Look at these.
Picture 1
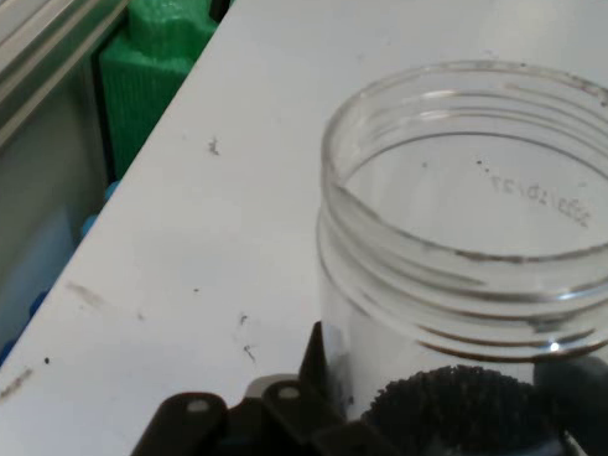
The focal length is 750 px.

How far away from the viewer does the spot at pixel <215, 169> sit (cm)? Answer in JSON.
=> {"answer_cm": 42}
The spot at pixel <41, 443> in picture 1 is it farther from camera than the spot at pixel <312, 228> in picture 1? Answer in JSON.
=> {"answer": false}
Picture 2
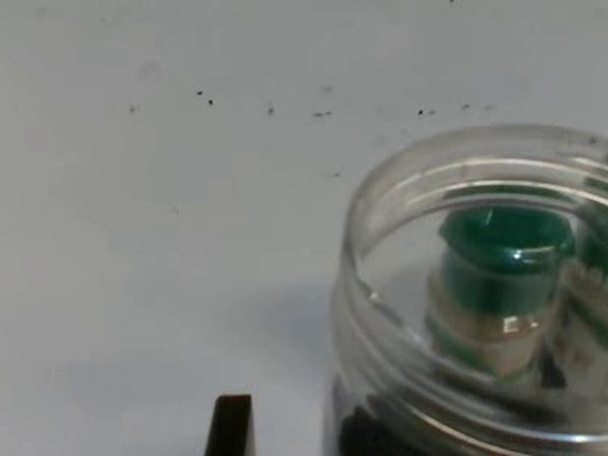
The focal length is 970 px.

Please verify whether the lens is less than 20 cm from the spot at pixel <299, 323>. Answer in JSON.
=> {"answer": false}
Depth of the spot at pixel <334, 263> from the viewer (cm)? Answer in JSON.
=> {"answer_cm": 40}
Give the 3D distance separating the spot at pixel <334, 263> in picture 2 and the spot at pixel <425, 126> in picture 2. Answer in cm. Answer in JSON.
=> {"answer_cm": 11}
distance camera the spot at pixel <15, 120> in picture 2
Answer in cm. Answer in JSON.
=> {"answer_cm": 48}
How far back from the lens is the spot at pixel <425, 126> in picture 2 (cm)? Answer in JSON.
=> {"answer_cm": 48}
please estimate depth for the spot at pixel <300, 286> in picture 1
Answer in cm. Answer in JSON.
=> {"answer_cm": 36}
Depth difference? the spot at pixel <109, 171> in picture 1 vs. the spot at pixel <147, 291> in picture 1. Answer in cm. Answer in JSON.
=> {"answer_cm": 47}
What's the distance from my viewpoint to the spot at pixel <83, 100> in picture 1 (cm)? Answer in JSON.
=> {"answer_cm": 77}
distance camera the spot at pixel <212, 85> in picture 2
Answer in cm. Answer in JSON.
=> {"answer_cm": 50}
